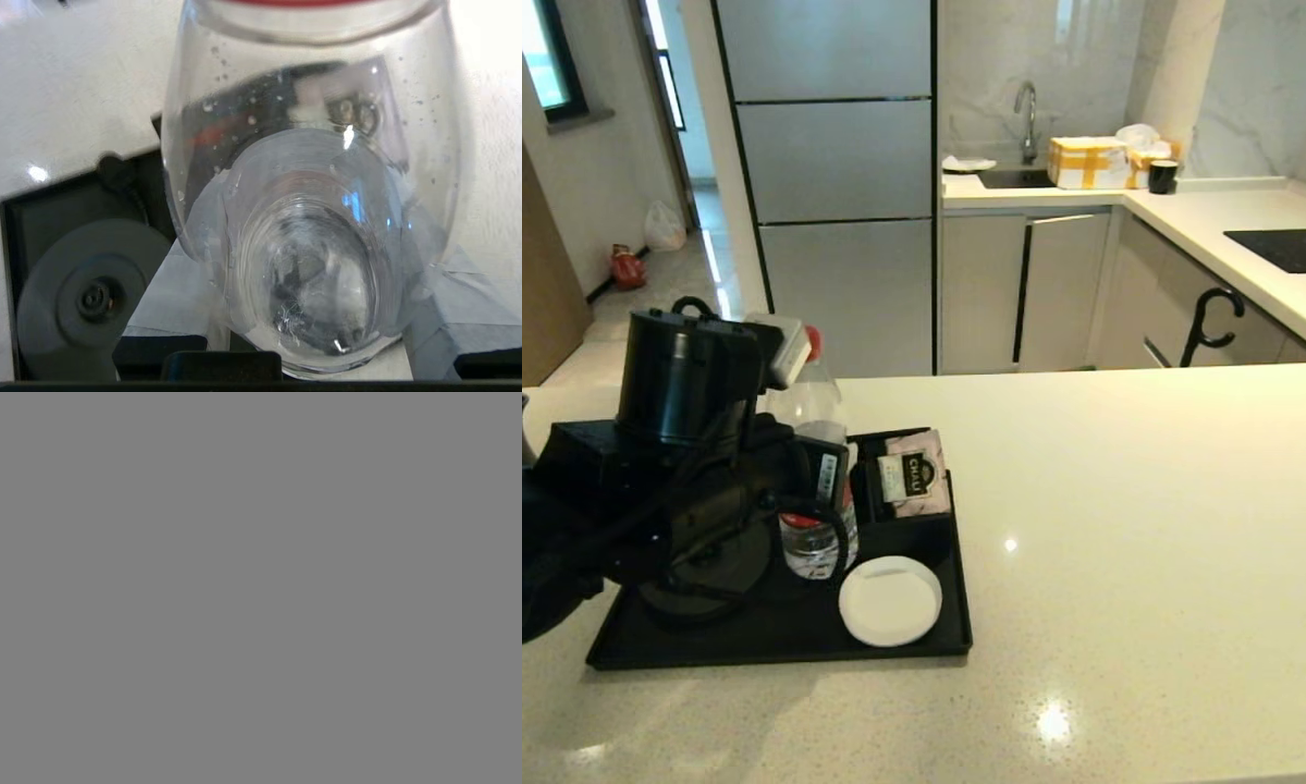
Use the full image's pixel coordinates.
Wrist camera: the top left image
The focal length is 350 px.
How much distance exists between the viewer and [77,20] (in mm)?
467

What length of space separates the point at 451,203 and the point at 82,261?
34.7 cm

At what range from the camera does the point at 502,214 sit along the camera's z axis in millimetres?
330

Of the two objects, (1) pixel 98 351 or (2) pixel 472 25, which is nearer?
(1) pixel 98 351

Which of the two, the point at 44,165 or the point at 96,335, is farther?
the point at 44,165

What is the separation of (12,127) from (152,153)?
6.64 inches

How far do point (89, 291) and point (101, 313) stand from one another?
23 millimetres

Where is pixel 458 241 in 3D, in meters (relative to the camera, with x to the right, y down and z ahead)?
(0.186, 0.043, 0.324)

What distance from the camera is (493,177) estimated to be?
1.130 feet

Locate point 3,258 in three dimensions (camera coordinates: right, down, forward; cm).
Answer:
(-25.0, 6.1, 34.5)

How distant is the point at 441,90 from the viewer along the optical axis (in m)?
0.388

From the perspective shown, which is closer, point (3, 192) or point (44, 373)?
point (44, 373)

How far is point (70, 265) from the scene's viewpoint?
0.305 meters

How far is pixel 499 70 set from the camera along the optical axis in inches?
15.47

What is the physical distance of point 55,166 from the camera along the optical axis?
383 millimetres

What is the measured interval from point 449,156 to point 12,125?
0.481 metres

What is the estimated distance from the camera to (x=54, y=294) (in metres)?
0.298
